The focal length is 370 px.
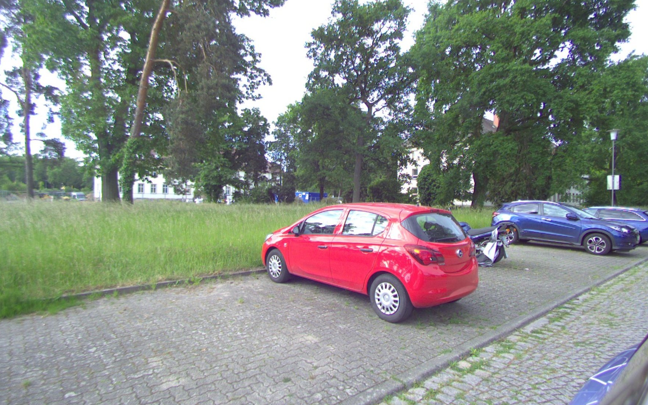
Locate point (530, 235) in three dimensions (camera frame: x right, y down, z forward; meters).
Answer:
(7.16, 1.10, 13.10)

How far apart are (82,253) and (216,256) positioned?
7.49 feet

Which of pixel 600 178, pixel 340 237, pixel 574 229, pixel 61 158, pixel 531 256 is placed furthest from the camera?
pixel 600 178

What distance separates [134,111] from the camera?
2206 centimetres

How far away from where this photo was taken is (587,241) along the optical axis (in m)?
12.0

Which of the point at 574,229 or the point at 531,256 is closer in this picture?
the point at 531,256

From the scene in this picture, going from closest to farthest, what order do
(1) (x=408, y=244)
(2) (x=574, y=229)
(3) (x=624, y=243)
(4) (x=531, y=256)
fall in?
(1) (x=408, y=244) → (4) (x=531, y=256) → (3) (x=624, y=243) → (2) (x=574, y=229)

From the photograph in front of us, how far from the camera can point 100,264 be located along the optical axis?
19.9 feet

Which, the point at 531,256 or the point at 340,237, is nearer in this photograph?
the point at 340,237

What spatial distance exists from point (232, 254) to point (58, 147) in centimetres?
3716

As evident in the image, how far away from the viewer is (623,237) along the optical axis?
37.1 ft

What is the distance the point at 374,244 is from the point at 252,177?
47.4 metres

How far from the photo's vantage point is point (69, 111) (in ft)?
83.2

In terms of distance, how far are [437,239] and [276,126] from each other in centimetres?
4966

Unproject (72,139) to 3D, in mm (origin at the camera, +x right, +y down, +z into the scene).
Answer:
(-18142, -4361, 25542)

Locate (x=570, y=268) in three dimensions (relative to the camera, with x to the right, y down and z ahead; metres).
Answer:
(5.71, 1.48, 8.81)

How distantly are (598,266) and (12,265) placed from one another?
11.9m

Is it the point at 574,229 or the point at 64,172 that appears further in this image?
the point at 64,172

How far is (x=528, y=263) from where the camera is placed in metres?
9.27

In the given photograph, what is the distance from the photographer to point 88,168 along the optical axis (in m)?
24.2

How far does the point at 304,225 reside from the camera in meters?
6.24

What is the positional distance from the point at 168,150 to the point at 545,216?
60.8 feet

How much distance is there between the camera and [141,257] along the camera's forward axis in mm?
6507
